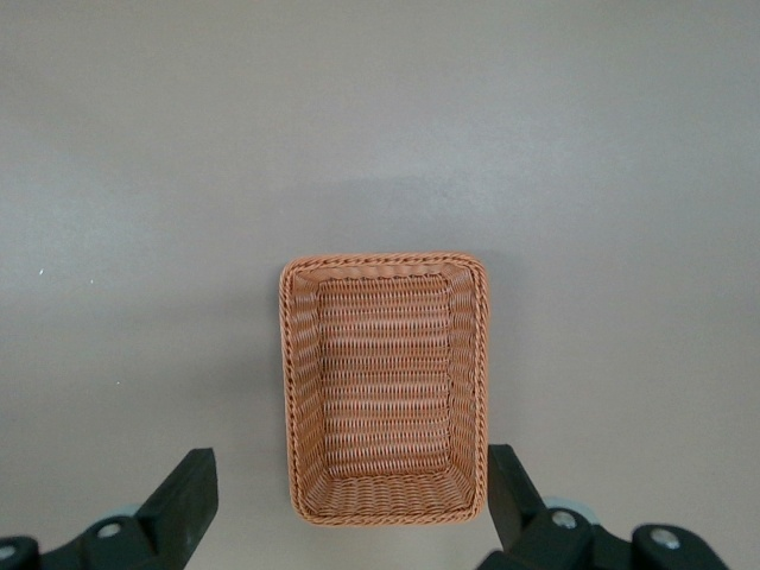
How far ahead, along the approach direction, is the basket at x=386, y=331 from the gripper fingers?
44 centimeters from the fingertips.
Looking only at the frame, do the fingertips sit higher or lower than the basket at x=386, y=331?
In the frame, the fingertips appear lower than the basket at x=386, y=331.
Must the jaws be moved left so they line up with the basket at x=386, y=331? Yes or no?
no
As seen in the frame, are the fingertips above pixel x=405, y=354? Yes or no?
No.
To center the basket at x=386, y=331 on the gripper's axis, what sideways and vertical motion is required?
Move 2 centimeters right and 5 centimeters down.
